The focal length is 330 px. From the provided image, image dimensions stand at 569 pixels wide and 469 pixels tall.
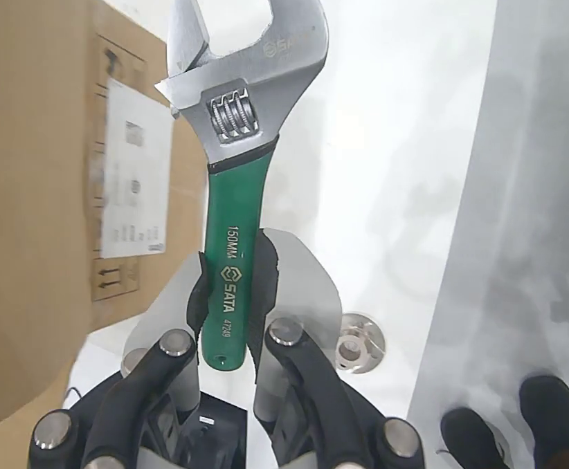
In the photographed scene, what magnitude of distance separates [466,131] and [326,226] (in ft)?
0.441

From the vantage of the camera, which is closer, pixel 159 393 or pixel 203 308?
pixel 159 393

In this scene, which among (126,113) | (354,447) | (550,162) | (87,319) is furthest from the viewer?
(550,162)

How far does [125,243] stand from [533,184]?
872 millimetres

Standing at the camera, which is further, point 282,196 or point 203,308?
point 282,196

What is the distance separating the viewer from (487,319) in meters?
0.823

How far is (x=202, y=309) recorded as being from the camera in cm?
10.5

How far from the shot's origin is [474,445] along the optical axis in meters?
0.744

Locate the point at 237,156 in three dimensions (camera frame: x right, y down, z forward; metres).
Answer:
(-0.016, -0.024, 0.105)

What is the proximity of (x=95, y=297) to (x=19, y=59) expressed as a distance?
15.8 cm

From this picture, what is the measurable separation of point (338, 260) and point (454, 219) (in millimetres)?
100

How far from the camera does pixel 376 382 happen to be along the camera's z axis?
0.313 metres

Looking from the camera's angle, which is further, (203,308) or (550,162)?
(550,162)

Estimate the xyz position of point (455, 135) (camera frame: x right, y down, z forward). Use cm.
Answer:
(13.4, -7.8, 28.6)

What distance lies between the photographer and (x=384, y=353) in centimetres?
30.2

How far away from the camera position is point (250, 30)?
1.098 ft

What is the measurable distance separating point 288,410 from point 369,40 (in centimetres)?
31.2

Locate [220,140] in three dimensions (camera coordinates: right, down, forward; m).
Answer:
(-0.021, -0.029, 0.104)

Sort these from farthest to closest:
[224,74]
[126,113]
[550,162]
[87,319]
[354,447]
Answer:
[550,162] → [126,113] → [87,319] → [224,74] → [354,447]

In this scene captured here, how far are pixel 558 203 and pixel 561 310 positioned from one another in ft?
0.773

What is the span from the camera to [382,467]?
65 mm

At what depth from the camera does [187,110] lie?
0.101 m

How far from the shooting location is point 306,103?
322mm
